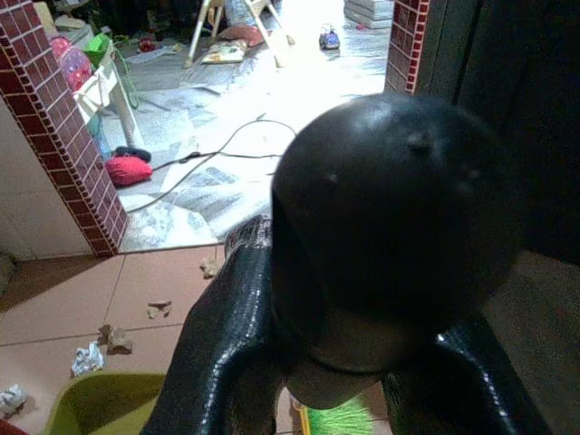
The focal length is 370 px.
Say the depth of the spot at (187, 193).
1406 millimeters.
From the camera, how far is the spot at (417, 24)?
868 millimeters.
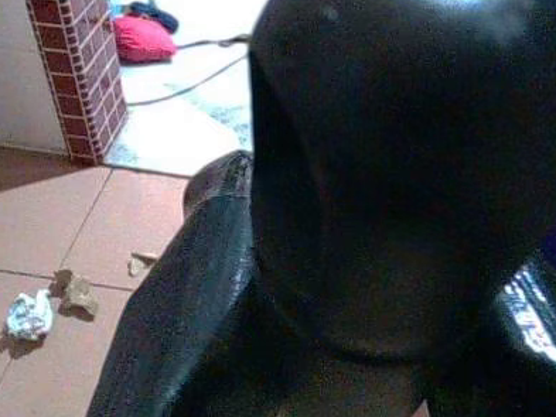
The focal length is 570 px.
Say the depth of the spot at (95, 313).
989 millimeters.
From the camera, how far is the spot at (58, 113)?
1141 millimeters.
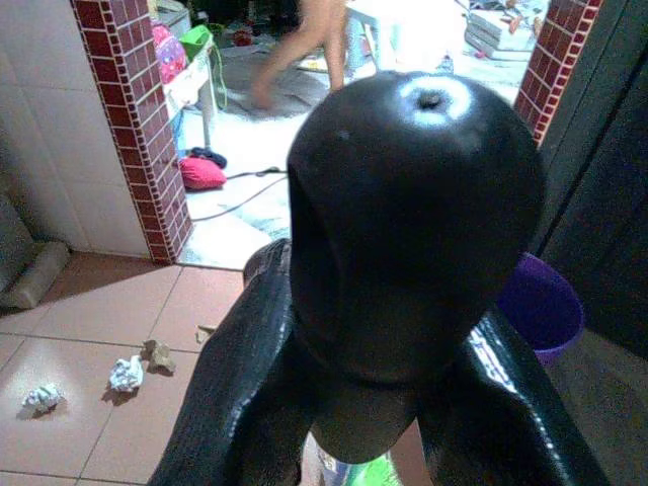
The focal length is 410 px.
Say the depth of the spot at (604, 65).
804 millimeters.
From the camera, how far is the spot at (60, 68)?
888 millimeters.
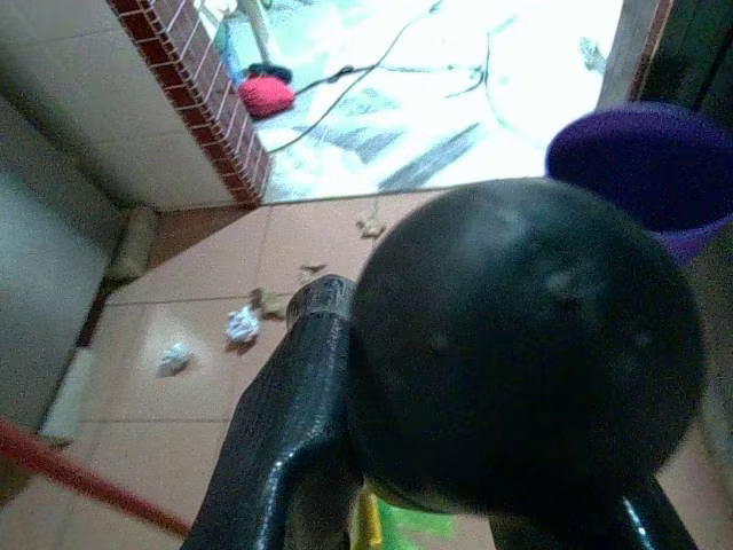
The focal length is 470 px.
Say the depth of the spot at (324, 181).
1256 millimeters.
From the camera, how far is the spot at (487, 115)?
1270 millimeters.
